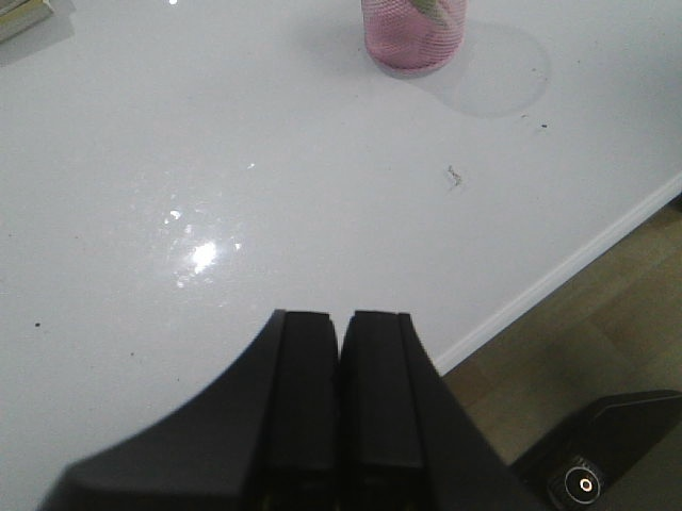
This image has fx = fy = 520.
What depth would a depth sensor at the camera report for the surface at <403, 488>?
Answer: approximately 7.1 cm
Range to the surface at <483, 70>?
Answer: approximately 40.9 cm
Check: the surface at <111, 392> nearer than 71 cm to camera? Yes or no?
Answer: yes
Estimate the distance between the camera and the surface at <173, 126>.
Answer: approximately 43.0 cm
Would you say the surface at <145, 272> lies more than 50 cm from where the camera is? Yes or no?
Answer: no
